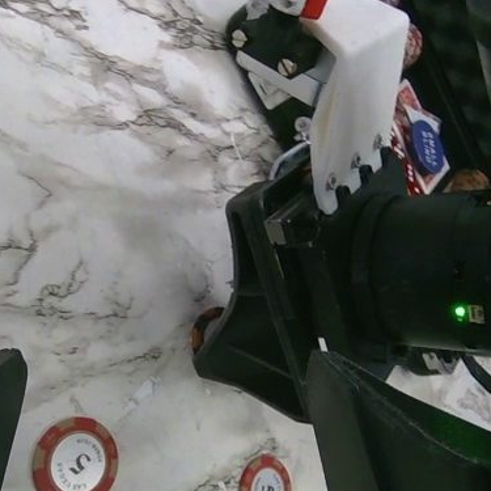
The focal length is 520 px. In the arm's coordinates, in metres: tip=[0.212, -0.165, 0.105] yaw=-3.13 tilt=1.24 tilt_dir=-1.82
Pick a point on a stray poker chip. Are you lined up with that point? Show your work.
Stray poker chip: pixel (76, 456)
Spot straight below the gripper: (38, 391)
Error right in the image ≈ 0.019 m
Error up in the image ≈ -0.027 m
Image right, in the arm's axes = (cos(yaw), sin(yaw)) = (cos(-3.13), sin(-3.13)) = (-1.000, -0.012)
Image up, in the arm's axes = (-sin(yaw), cos(yaw)) = (0.012, -1.000)
Move = error right × image right + error up × image up = 0.019 × (-1.000, -0.012) + (-0.027) × (0.012, -1.000) = (-0.019, 0.027) m
New position = tip + move = (0.212, -0.165) + (-0.019, 0.027) = (0.193, -0.138) m
Distance to move = √((-0.019)² + 0.027²) = 0.033 m
Lined up (within 0.02 m)? 0.033 ≥ 0.02, so no
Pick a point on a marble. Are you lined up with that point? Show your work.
Marble: pixel (7, 160)
Spot straight below the gripper: (38, 391)
Error right in the image ≈ -0.026 m
Error up in the image ≈ 0.103 m
Image right, in the arm's axes = (cos(yaw), sin(yaw)) = (cos(-3.13), sin(-3.13)) = (-1.000, -0.012)
Image up, in the arm's axes = (-sin(yaw), cos(yaw)) = (0.012, -1.000)
Move = error right × image right + error up × image up = -0.026 × (-1.000, -0.012) + 0.103 × (0.012, -1.000) = (0.027, -0.103) m
New position = tip + move = (0.212, -0.165) + (0.027, -0.103) = (0.239, -0.268) m
Distance to move = √(0.027² + (-0.103)²) = 0.106 m
Lined up (within 0.02 m)? 0.106 ≥ 0.02, so no
